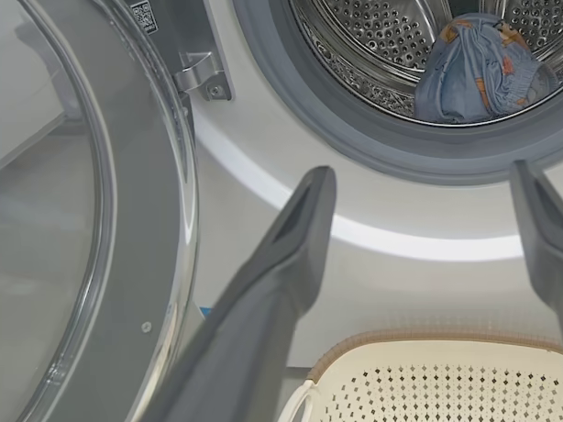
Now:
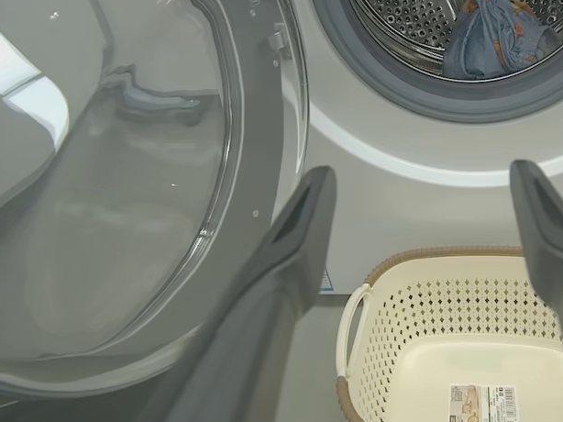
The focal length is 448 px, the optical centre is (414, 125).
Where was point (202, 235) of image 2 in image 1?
[45, 387]
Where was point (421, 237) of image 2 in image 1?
[381, 312]
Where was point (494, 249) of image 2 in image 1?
[469, 333]
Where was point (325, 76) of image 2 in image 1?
[262, 122]
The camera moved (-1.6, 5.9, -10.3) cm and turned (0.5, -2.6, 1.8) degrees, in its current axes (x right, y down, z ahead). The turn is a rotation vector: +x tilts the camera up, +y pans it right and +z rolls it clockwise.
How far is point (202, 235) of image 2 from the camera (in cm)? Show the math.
Match in image 1: (45, 387)
Lens distortion: too large to triangulate
Depth by eye ≈ 32.5 cm
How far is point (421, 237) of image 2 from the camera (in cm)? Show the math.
Match in image 1: (381, 312)
Lens distortion: small
Without the rotation = (381, 312) rotated by (-0.5, 2.6, -1.8) degrees = (407, 317)
Shift in y = 317 − 237 = 80 px
Pixels from centre = 317 − 125 = 192 px
Depth = (focal length × move down − pixels from centre × move ahead) ÷ shift = (448 × 5.9 − 192 × (-10.3)) ÷ 80 = (2643.2 − (-1977.6)) ÷ 80 = 4620.8 ÷ 80 = 57.8 cm
